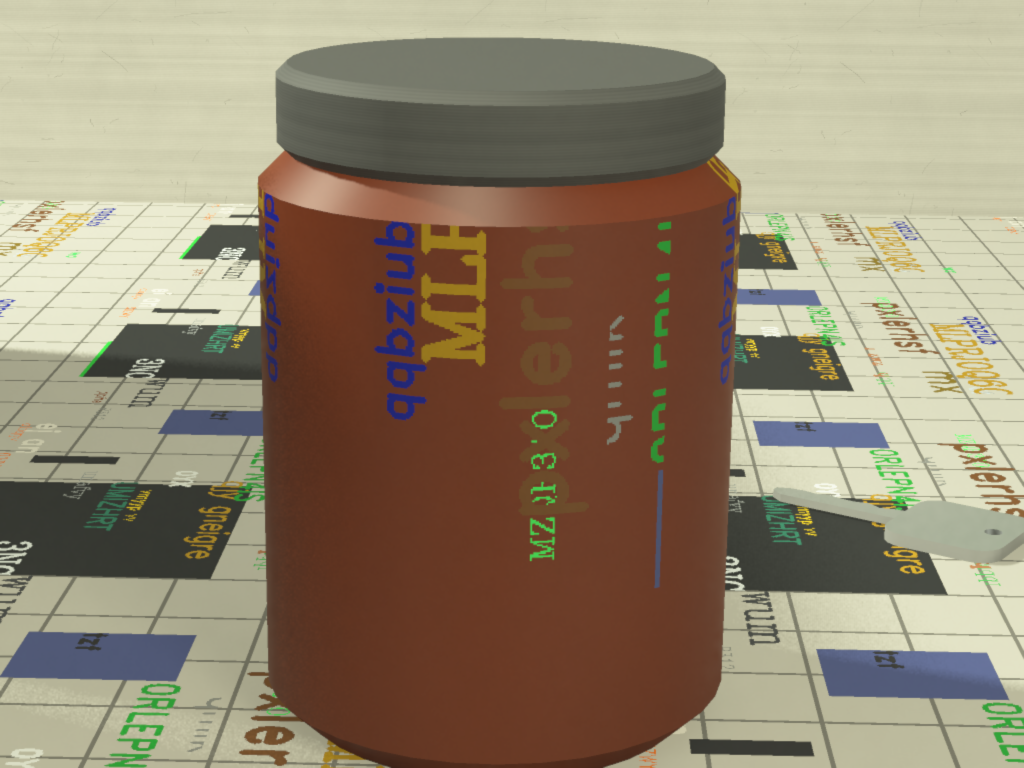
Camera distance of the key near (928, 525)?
About 471 millimetres
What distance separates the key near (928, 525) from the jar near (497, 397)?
About 173 millimetres
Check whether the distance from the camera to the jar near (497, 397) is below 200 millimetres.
No
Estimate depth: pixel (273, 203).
About 344 millimetres
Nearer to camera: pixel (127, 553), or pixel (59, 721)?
Pixel (59, 721)
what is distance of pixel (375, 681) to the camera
About 347 millimetres
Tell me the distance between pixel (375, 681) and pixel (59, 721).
About 65 millimetres
